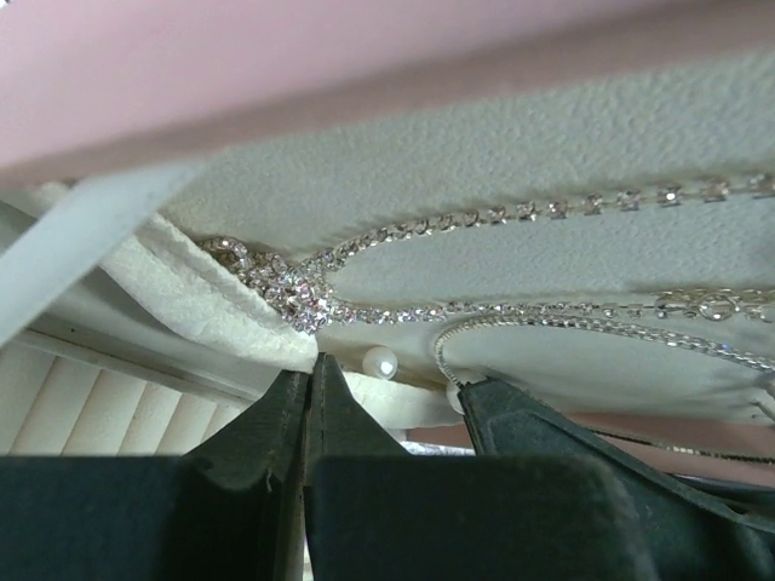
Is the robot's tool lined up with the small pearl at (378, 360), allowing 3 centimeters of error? Yep.
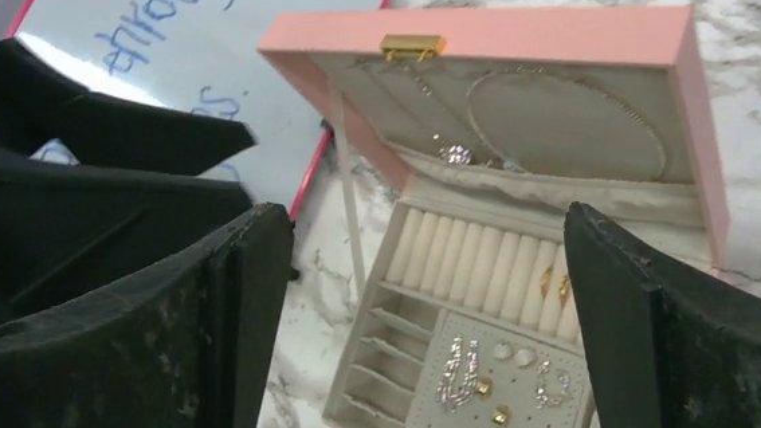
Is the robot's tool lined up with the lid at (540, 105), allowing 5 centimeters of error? Nope.
